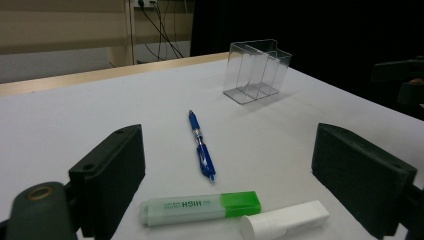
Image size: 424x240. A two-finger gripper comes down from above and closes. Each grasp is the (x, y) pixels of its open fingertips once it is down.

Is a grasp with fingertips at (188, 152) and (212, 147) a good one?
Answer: Yes

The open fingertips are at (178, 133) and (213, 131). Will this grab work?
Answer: Yes

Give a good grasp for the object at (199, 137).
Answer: [[188, 143], [210, 141]]

